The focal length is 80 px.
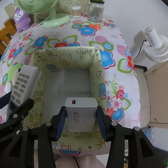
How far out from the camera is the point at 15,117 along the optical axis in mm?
66

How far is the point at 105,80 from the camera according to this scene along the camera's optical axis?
9.40 inches

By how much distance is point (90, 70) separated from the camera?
0.652ft

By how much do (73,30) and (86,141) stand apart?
405 mm

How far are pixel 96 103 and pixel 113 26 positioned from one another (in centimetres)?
45.2

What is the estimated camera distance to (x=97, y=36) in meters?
0.30

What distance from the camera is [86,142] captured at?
0.374 feet

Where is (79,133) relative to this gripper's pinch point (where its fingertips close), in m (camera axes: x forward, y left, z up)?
(0.031, 0.006, -0.070)

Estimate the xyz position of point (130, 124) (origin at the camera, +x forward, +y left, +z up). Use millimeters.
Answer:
(199, -150, -126)

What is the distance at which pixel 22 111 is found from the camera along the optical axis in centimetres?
8.4

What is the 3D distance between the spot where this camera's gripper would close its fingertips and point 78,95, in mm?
88

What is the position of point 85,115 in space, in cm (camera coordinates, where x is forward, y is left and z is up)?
(10.9, -0.3, -4.5)

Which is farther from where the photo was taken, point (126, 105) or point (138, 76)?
point (138, 76)

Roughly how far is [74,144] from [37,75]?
0.445 ft

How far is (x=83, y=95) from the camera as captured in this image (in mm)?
214

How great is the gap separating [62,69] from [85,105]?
153mm

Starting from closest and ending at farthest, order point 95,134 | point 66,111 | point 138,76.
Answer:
point 66,111 < point 95,134 < point 138,76

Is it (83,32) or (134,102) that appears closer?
(134,102)

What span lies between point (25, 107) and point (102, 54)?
276 mm

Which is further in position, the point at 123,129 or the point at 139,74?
the point at 139,74

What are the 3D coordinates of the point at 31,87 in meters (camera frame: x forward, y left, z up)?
(0.112, 0.087, -0.005)

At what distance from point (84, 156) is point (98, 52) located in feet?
0.93

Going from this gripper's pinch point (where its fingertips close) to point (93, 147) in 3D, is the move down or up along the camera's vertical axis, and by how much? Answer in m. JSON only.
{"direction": "down", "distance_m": 0.059}

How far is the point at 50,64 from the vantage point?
195mm

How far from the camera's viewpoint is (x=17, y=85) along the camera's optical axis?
0.10 m

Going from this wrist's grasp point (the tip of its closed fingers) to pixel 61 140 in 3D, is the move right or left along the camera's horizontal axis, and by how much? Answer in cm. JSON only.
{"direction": "left", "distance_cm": 3.8}

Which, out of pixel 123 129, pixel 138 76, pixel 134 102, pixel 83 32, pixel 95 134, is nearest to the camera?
pixel 123 129
